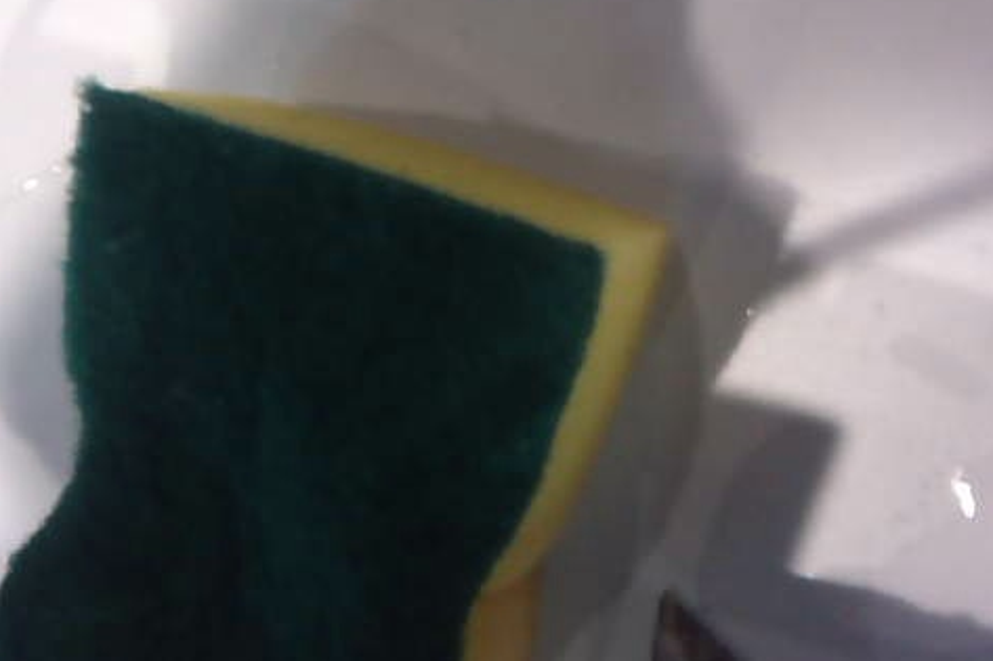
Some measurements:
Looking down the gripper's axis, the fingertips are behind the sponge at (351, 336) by 0.019m.
